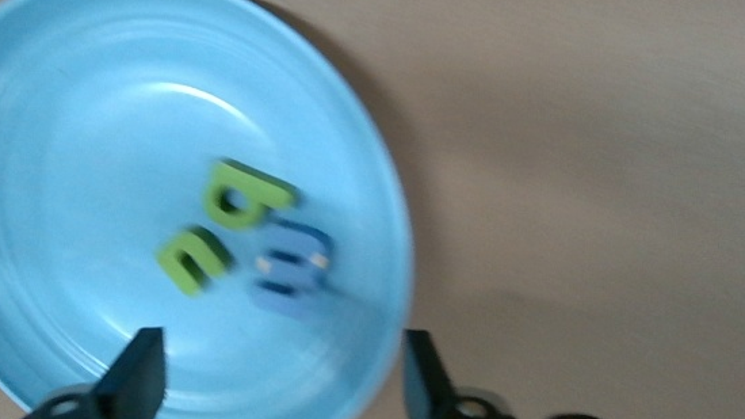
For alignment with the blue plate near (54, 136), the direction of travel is left.
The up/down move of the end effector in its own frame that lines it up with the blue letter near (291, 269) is 0.021 meters up.
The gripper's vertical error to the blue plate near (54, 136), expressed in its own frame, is 0.071 meters up.
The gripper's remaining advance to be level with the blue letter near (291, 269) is 0.037 meters.
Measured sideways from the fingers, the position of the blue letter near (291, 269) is 0.001 meters to the right.
